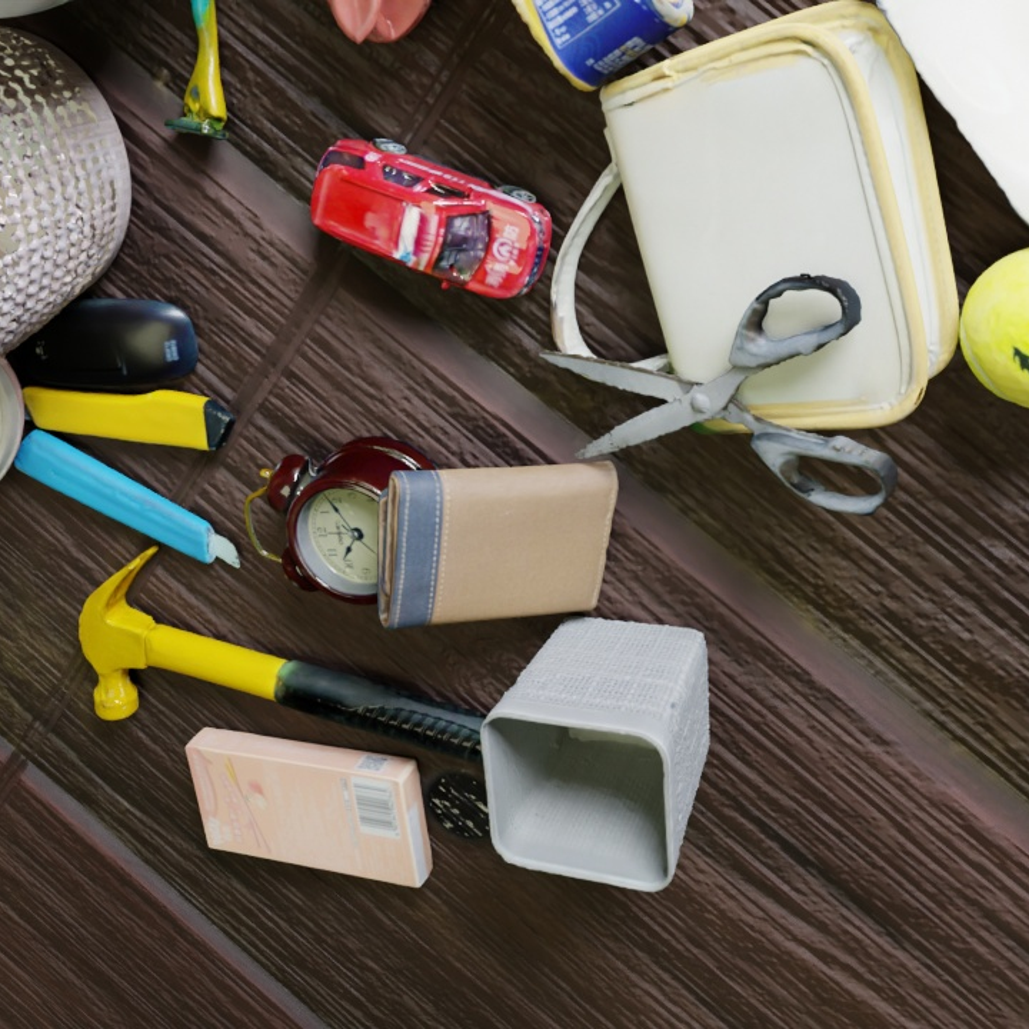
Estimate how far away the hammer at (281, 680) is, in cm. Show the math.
Edges: (96, 675), (481, 719)
True size across the view ~ 23.7 cm
Size in the image = sqrt((481 - 96)**2 + (719 - 675)**2) = 388 px
Focal length ~ 1310 px
Depth = focal length * true size / size in the image = 1310 * 23.7 / 388 = 80.0 cm
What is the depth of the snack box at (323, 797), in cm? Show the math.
Edges: (193, 784), (426, 822)
True size across the view ~ 15.1 cm
Size in the image = sqrt((426 - 193)**2 + (822 - 784)**2) = 236 px
Depth = focal length * true size / size in the image = 1310 * 15.1 / 236 = 83.8 cm
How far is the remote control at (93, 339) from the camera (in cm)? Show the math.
Edges: (9, 355), (198, 355)
True size across the view ~ 10.9 cm
Size in the image = 198 - 9 = 189 px
Depth = focal length * true size / size in the image = 1310 * 10.9 / 189 = 75.6 cm
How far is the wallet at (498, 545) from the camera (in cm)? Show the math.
Edges: (380, 551), (609, 539)
True size across the view ~ 11.5 cm
Size in the image = sqrt((609 - 380)**2 + (551 - 539)**2) = 229 px
Depth = focal length * true size / size in the image = 1310 * 11.5 / 229 = 65.8 cm
